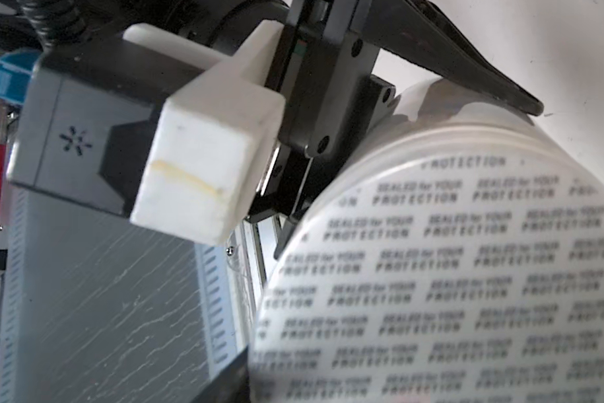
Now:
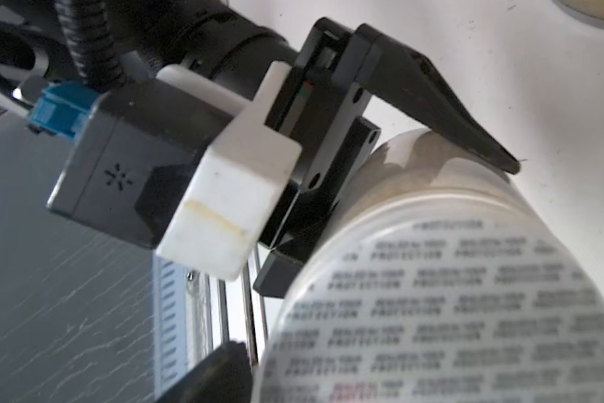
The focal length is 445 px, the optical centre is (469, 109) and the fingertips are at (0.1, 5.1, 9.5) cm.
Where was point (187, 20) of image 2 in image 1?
out of view
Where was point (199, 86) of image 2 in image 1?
[169, 44]
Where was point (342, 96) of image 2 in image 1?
[338, 48]
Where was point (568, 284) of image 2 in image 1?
out of view
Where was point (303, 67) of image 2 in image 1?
[295, 24]
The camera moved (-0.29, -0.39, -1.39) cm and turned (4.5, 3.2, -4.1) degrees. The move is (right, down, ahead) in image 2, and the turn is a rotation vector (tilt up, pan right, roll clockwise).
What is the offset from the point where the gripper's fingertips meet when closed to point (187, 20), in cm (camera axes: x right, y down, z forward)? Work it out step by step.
Same point in image 1: out of view, so can't triangulate
Depth by eye ≈ 19.9 cm
Right of the camera ≈ -12.6 cm
Down from the camera ≈ -3.7 cm
Offset = (right, down, depth) - fingertips = (-12.6, -3.7, 19.9) - (0.1, 5.1, 9.5) = (-12.7, -8.8, 10.4) cm
Is that point where the fingertips would close? no
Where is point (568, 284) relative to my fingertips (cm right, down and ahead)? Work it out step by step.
Same point in image 1: out of view, so can't triangulate
Depth by eye ≈ 10.1 cm
Right of the camera ≈ 2.2 cm
Down from the camera ≈ 3.7 cm
Offset = (right, down, depth) - fingertips = (2.2, 3.7, 10.1) - (0.1, 5.1, 9.5) = (2.1, -1.4, 0.6) cm
Is that point where the fingertips would close? maybe
